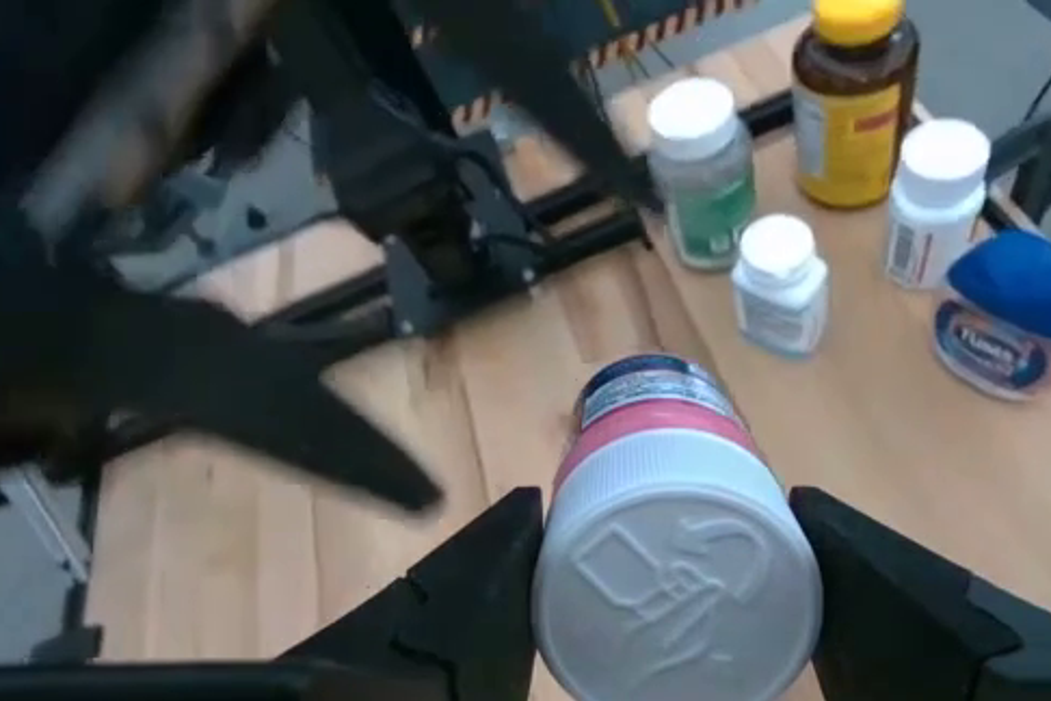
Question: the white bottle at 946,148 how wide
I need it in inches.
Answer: 1.8 in

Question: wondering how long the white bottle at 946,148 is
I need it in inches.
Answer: 4.0 in

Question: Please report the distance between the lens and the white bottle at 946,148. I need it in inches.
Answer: 14.7 in

